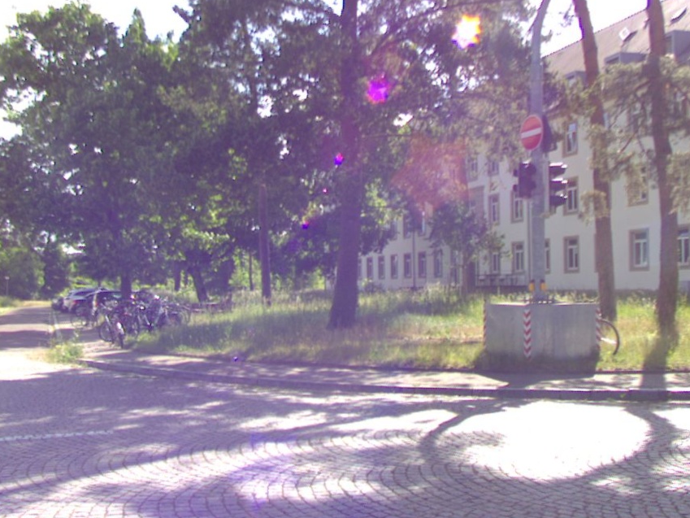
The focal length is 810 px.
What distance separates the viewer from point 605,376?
12.9m

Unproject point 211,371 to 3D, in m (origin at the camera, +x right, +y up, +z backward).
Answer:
(-2.43, -1.97, -14.44)

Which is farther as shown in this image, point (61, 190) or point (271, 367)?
point (61, 190)

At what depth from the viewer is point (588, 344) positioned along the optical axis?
46.0 feet

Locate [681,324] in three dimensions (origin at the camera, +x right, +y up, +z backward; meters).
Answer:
(7.79, -1.51, -19.89)

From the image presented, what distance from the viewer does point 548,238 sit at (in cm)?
5387

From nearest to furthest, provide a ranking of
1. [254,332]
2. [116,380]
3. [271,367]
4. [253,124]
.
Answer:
[116,380] < [271,367] < [253,124] < [254,332]

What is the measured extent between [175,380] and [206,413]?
15.2 feet

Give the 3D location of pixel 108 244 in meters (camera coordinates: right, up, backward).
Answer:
(-9.15, 0.54, -30.56)

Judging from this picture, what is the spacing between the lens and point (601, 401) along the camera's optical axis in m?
11.3

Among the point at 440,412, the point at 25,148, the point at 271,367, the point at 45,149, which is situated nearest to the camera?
the point at 440,412

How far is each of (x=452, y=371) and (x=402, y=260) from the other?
6111cm

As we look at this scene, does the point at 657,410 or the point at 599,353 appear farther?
the point at 599,353

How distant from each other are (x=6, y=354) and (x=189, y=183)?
8.56 metres

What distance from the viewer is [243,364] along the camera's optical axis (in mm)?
15275

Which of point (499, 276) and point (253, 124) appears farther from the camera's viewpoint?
point (499, 276)

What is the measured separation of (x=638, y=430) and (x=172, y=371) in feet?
28.1

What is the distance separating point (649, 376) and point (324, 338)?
7450 millimetres

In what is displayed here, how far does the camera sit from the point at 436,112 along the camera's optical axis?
759 inches

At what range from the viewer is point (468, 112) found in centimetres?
2233

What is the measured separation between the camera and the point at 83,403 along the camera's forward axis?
10.4m

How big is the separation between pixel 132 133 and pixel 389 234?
123ft

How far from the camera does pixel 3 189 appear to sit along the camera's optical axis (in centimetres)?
2901
